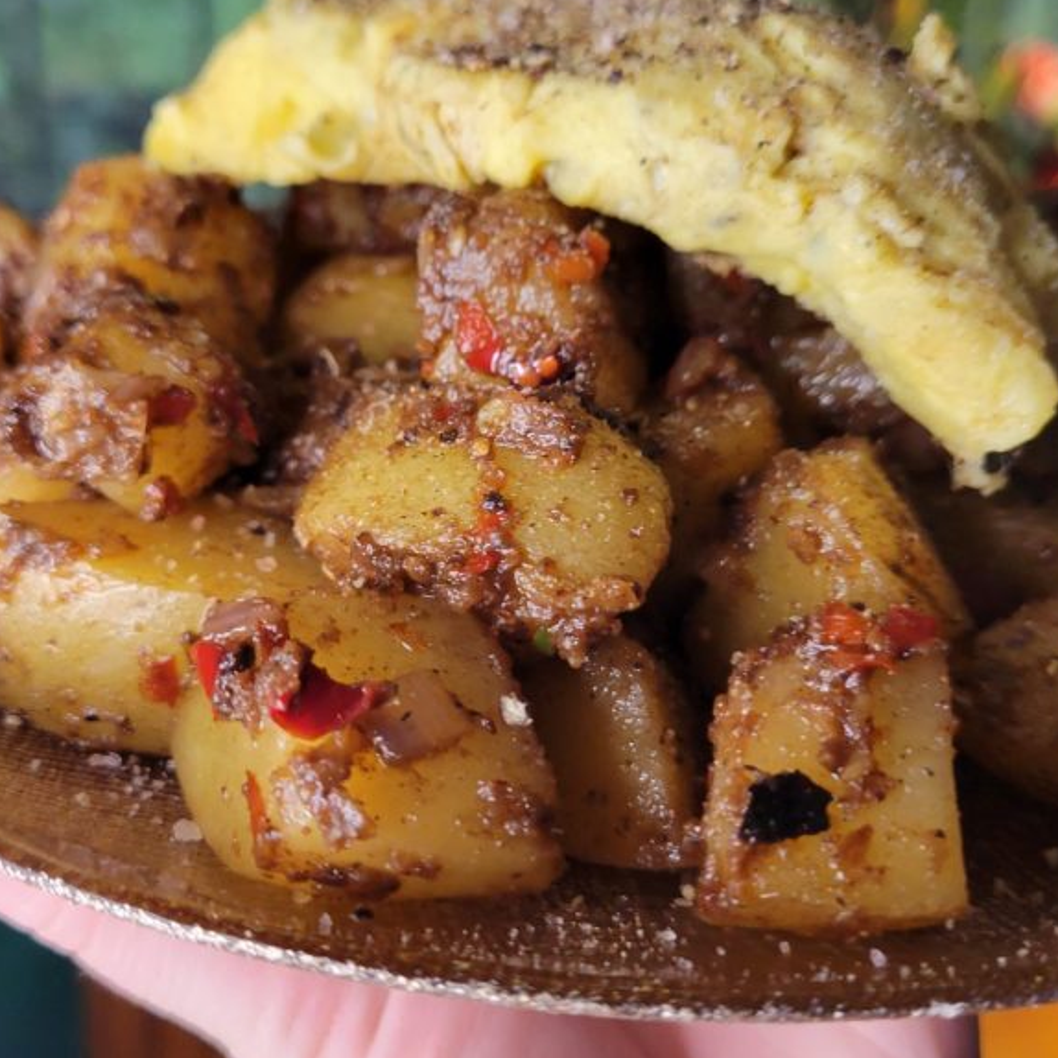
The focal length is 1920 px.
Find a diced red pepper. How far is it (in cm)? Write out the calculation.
Location: (323, 705)
Edge pixels: (271, 717), (384, 690)
Apparent span = √((384 - 271)² + (717 - 690)²) = 116 px
Real span ≈ 1.3 cm
Distance from the camera = focal length · real span / apparent span = 1920 · 1.3 / 116 = 21.5 cm
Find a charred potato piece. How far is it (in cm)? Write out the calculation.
Location: (365, 752)
Edge pixels: (188, 692), (550, 813)
Apparent span = √((550 - 188)² + (813 - 692)²) = 382 px
Real span ≈ 4.3 cm
Distance from the camera = focal length · real span / apparent span = 1920 · 4.3 / 382 = 21.6 cm
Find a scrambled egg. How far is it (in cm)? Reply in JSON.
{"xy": [668, 144], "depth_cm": 24.2}
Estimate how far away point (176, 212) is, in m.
0.285
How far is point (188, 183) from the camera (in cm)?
29.0
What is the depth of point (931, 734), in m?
0.223
